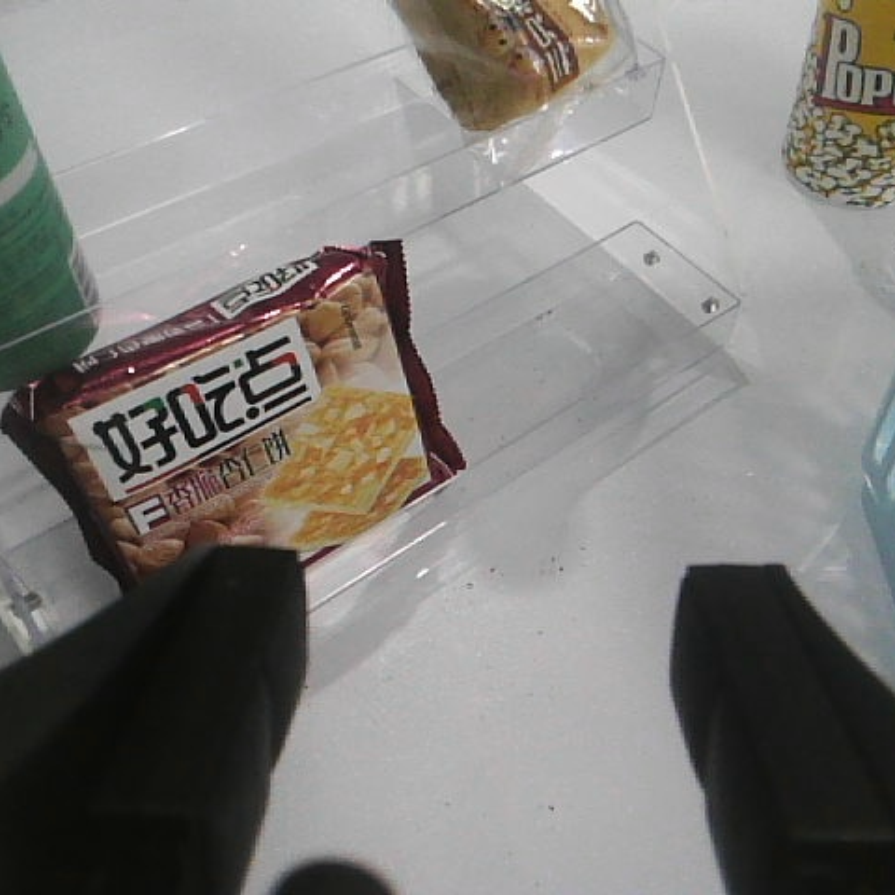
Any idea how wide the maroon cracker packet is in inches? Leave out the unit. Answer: 5.3
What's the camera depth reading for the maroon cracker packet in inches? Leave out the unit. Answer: 12.9
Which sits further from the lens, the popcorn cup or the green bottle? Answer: popcorn cup
